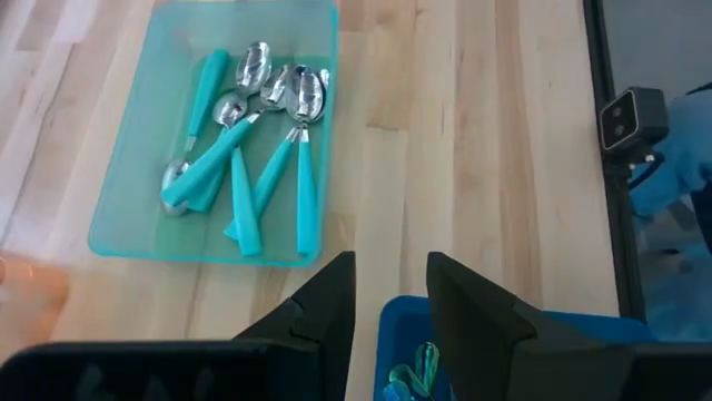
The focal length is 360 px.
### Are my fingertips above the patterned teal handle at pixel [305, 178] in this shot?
no

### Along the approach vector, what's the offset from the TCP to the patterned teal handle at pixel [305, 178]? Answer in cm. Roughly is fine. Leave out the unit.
23

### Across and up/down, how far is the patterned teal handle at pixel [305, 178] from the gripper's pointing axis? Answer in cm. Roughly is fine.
left by 6; down by 4

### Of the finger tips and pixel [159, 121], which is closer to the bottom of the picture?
the finger tips

